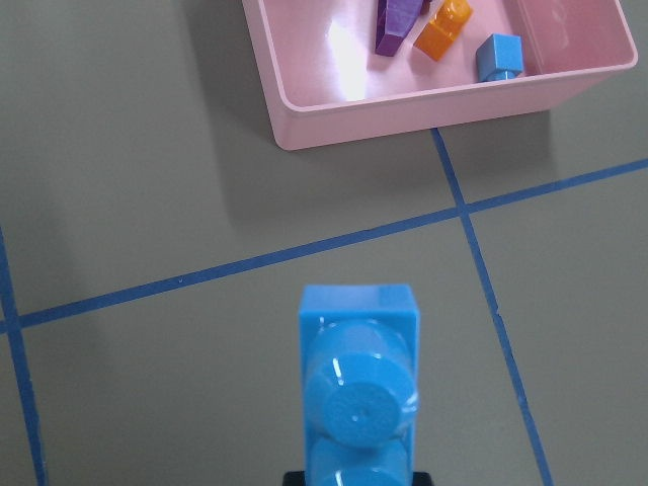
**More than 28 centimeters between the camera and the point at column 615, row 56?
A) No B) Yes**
B)

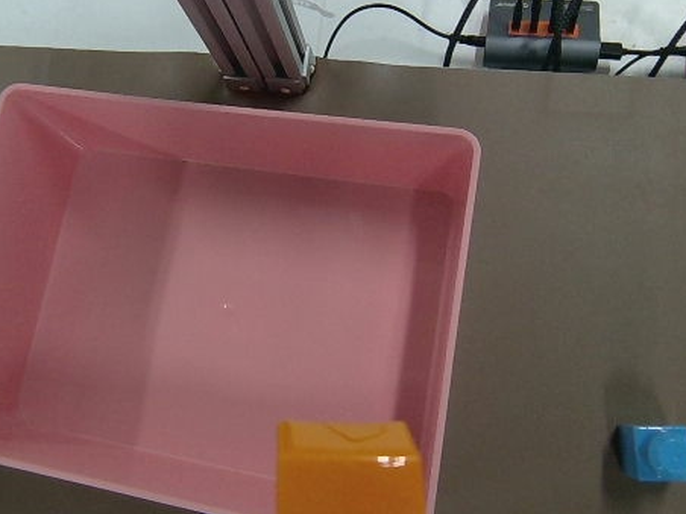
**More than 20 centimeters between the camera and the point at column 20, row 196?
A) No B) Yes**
B)

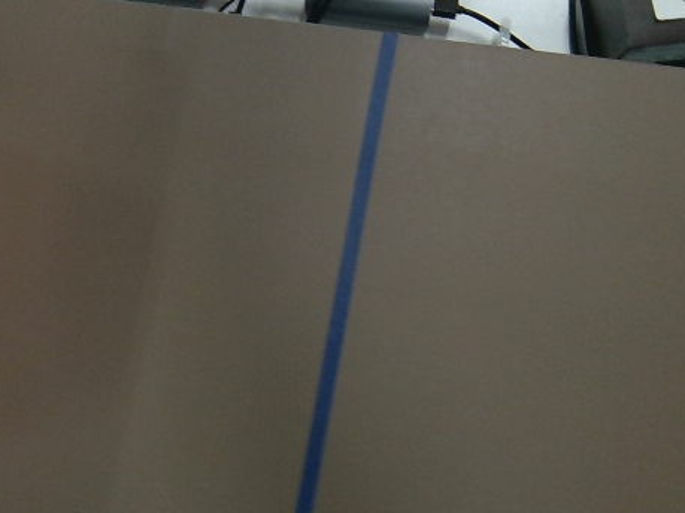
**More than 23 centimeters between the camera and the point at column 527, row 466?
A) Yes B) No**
A)

